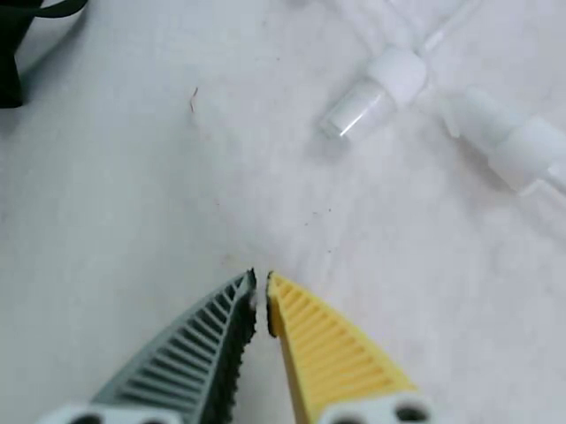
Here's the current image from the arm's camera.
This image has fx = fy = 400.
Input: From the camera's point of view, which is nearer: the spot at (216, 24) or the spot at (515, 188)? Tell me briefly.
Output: Going with the spot at (515, 188).
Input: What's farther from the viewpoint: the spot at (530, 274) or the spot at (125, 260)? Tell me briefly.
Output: The spot at (125, 260).
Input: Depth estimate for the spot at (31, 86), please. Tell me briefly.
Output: Looks like 23.4 centimeters.
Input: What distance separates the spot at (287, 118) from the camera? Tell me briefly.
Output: The spot at (287, 118) sits about 18.7 centimeters away.
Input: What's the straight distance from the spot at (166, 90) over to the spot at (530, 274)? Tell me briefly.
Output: It's about 18.4 centimeters.
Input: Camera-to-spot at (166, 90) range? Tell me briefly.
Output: 20.9 centimeters or so.
